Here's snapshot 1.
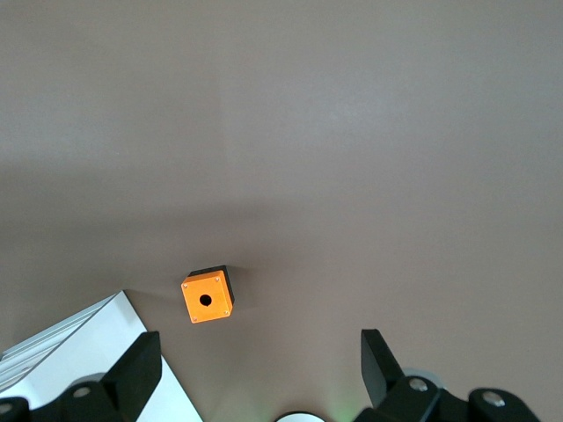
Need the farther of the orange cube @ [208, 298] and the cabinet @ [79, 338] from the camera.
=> The orange cube.
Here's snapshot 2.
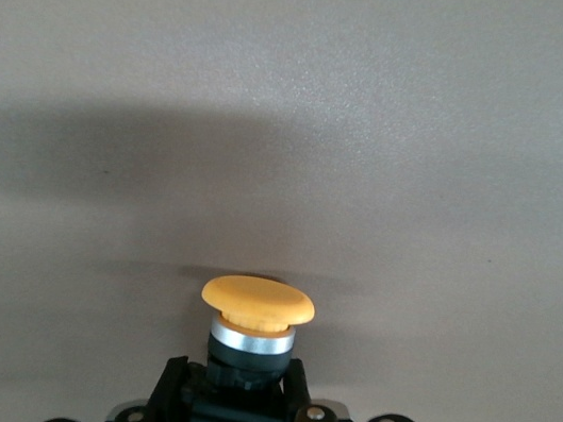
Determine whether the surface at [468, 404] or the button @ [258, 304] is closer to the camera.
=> The button @ [258, 304].
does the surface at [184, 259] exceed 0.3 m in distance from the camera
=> No.
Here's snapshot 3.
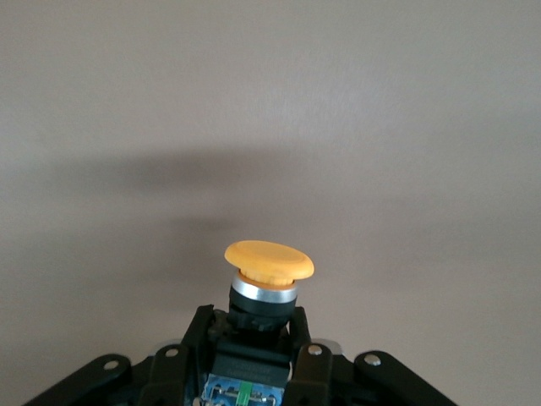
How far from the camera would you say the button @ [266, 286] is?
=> 0.139 m.
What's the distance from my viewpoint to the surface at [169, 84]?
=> 0.246 m.
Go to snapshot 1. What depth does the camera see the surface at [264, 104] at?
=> 0.601 m.
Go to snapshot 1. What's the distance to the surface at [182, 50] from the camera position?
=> 0.587 m.
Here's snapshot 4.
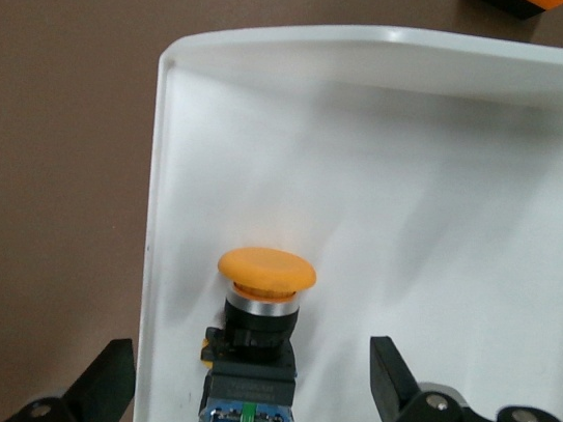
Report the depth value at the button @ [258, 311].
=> 0.155 m.
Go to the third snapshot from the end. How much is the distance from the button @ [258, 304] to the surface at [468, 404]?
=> 0.117 m.
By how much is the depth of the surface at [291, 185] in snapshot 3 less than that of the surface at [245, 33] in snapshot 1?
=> 0.318 m.
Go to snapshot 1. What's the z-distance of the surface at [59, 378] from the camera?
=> 0.436 m.
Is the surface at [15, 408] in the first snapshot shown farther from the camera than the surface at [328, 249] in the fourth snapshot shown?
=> No.
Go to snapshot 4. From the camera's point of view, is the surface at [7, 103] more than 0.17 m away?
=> Yes.
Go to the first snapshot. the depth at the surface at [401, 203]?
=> 0.628 m.
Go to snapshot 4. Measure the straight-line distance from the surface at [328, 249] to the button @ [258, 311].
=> 0.047 m.
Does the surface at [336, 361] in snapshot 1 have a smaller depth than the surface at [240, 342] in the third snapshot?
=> No.
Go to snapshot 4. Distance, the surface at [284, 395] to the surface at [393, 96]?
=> 0.131 m.
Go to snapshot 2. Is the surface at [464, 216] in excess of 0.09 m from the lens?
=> Yes.
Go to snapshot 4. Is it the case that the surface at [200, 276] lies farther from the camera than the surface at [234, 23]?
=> No.
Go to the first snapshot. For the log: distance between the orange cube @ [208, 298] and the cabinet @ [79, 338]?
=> 0.202 m.
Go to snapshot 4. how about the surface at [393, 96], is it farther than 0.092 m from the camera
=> Yes.
